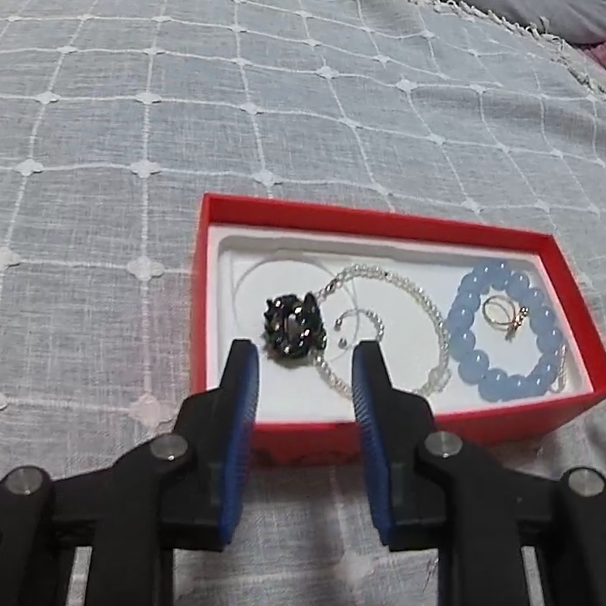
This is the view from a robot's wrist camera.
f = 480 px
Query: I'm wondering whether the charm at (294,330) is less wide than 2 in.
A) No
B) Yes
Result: B
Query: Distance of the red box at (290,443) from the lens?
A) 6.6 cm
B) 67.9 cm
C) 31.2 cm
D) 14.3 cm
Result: D
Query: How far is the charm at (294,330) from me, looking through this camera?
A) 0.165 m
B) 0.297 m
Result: A
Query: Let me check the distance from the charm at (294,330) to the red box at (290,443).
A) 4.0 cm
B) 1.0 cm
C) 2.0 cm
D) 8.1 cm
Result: A
